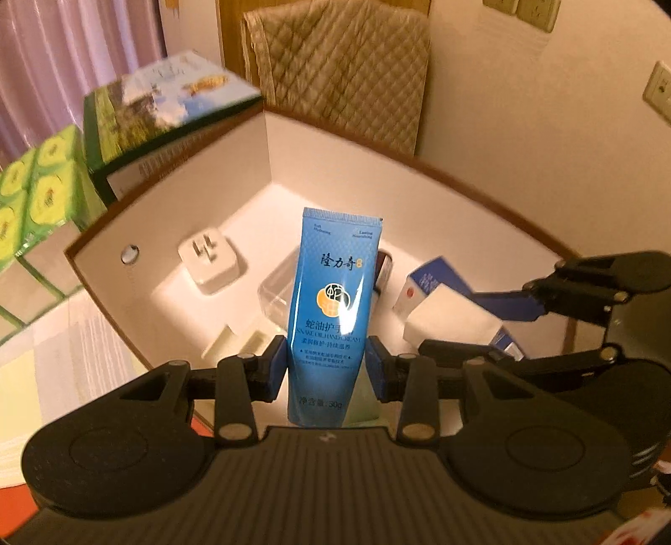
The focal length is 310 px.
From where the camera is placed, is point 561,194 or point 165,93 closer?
point 165,93

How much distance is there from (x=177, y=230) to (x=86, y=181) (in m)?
0.158

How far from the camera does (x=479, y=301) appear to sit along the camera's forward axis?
17.7 centimetres

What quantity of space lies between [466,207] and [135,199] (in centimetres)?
27.4

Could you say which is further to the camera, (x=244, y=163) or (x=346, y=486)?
(x=244, y=163)

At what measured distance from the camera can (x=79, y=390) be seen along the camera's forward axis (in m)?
0.222

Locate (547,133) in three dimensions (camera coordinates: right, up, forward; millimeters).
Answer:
(454, 276, 489)

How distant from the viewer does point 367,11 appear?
42.8 centimetres

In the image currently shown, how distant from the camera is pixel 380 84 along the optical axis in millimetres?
559

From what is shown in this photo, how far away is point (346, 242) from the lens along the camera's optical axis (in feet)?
0.493

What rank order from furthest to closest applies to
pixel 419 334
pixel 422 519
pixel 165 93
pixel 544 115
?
pixel 544 115 > pixel 165 93 > pixel 419 334 > pixel 422 519

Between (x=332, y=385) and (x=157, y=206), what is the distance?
21.4 centimetres

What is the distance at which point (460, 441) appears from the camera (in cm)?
5.4

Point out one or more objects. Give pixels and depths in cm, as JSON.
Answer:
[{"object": "blue hand cream tube", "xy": [330, 301], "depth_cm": 14.3}, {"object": "white block", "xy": [453, 320], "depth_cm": 16.5}]

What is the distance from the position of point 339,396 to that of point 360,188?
21.7 centimetres

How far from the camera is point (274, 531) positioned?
3.5 centimetres

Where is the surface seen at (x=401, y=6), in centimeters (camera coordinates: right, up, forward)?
(16.0, 56.5, 49.0)

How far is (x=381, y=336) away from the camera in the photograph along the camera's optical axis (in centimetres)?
27.8
